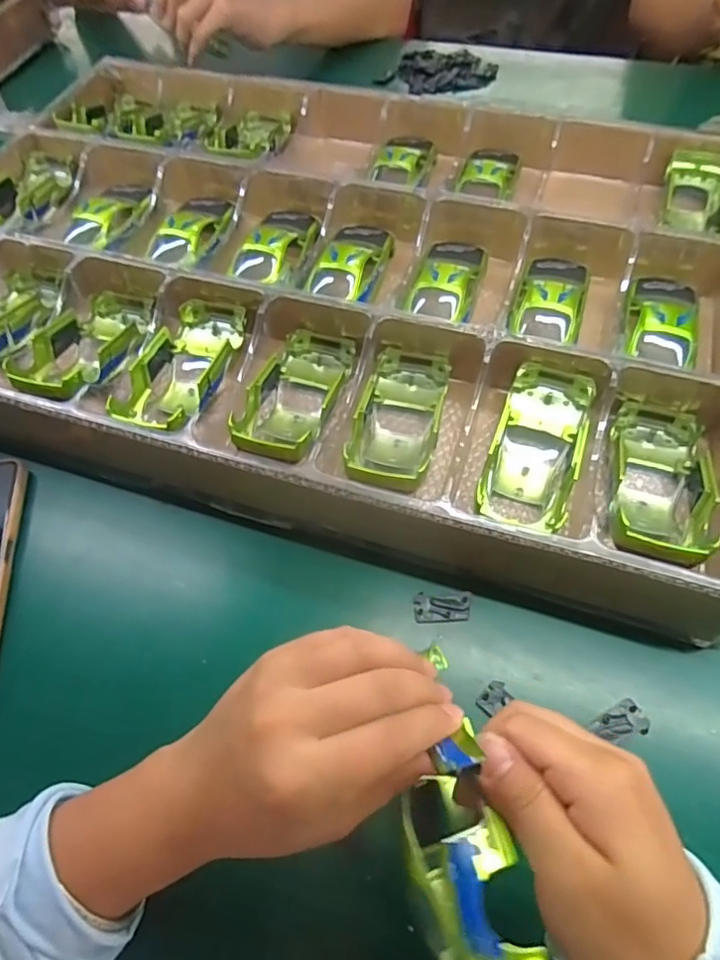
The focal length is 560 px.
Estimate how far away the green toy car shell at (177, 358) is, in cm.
40.8
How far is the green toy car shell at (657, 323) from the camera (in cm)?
41.5
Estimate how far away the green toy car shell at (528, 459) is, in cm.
36.5
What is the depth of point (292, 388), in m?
0.379
